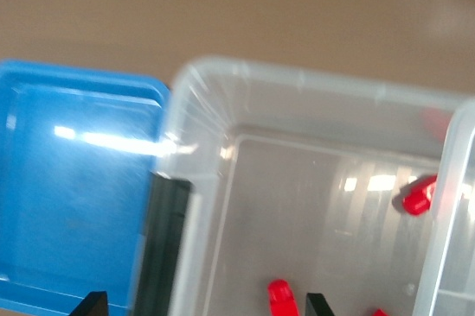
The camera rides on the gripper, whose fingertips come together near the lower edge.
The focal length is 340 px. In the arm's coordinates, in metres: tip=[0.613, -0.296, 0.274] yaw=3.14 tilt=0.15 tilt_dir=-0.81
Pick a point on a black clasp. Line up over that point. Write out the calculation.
Black clasp: at (155, 287)
Going straight down, the gripper lands at: (241, 237)
Gap right in the image ≈ -0.060 m
Gap up in the image ≈ -0.018 m
Image right, in the arm's axes = (cos(yaw), sin(yaw)) = (cos(3.14), sin(3.14)) = (-1.000, 0.002)
Image up, in the arm's axes = (-sin(yaw), cos(yaw)) = (-0.002, -1.000)
Move = gap right · image right + gap up · image up = -0.060 · (-1.000, 0.002) + (-0.018) · (-0.002, -1.000) = (0.060, 0.018) m
New position = tip + move = (0.613, -0.296) + (0.060, 0.018) = (0.673, -0.278) m
Distance to move = √(0.060² + 0.018²) = 0.063 m
Lined up to begin with (within 0.02 m)? 0.063 ≥ 0.02, so no
